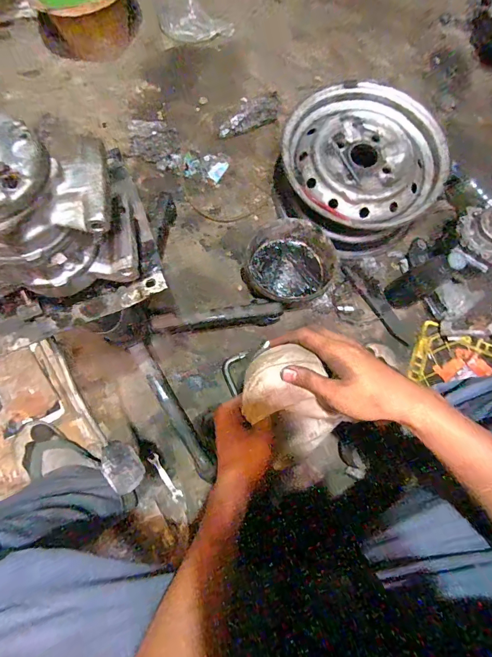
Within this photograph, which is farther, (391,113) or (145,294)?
(391,113)

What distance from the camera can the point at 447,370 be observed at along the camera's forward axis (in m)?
0.797

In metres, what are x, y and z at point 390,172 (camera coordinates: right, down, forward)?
(0.306, -0.331, 0.761)

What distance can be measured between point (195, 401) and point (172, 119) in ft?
2.304

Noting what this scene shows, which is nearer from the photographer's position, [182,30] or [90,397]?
[90,397]

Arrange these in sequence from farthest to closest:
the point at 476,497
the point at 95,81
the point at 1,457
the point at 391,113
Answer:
the point at 95,81, the point at 391,113, the point at 1,457, the point at 476,497

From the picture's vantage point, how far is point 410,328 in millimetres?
817

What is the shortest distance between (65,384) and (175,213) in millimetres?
453

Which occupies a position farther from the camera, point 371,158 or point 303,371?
point 371,158

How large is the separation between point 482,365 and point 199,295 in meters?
0.654

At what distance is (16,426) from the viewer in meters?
0.702

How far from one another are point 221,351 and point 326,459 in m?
0.318

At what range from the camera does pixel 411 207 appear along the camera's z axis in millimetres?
772

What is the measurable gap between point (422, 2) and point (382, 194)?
2.113 feet

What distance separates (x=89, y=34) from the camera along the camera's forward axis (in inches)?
33.77

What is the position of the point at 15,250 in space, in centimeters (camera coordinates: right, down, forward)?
(-17.9, -6.1, 27.9)

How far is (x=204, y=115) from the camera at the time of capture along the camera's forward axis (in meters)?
0.917

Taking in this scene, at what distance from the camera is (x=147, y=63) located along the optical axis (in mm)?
932

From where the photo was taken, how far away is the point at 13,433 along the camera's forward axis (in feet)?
2.299

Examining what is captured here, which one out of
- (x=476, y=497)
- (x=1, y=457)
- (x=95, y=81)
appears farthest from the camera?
(x=95, y=81)

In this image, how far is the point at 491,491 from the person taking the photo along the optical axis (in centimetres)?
32.5

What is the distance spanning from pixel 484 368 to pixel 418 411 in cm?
58.1

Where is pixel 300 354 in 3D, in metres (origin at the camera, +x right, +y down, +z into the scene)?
(0.059, 0.028, 0.388)
